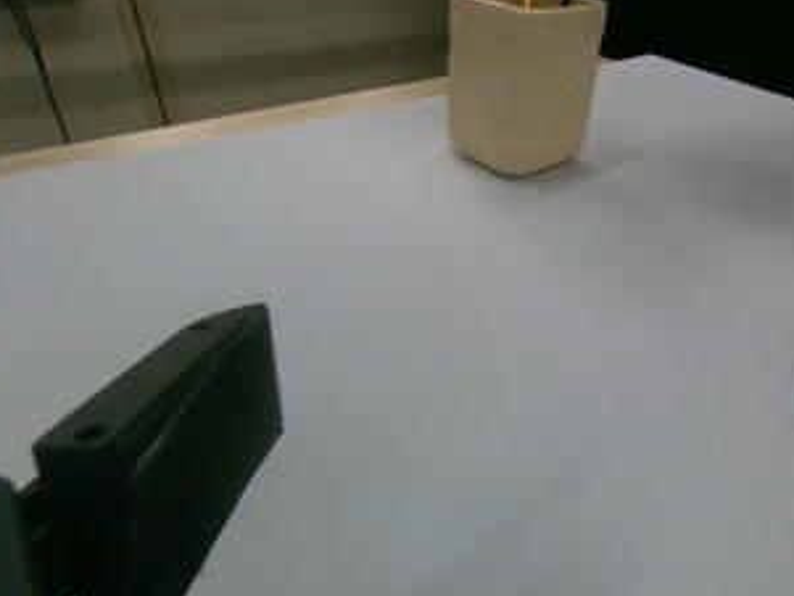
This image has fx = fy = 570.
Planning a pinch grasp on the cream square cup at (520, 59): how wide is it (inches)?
Maybe 3.9 inches.
